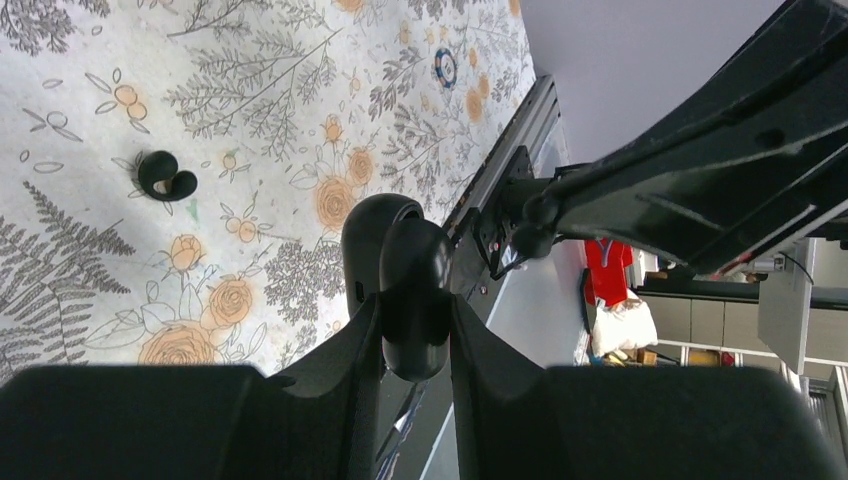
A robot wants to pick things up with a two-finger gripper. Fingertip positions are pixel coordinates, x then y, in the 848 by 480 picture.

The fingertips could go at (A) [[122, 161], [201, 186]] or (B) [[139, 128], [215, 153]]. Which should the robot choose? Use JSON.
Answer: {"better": "A", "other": "misses"}

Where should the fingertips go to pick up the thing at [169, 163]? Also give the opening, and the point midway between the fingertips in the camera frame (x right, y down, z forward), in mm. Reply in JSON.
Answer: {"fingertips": [[103, 128], [215, 215]], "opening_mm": 65, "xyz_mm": [-132, -34, 216]}

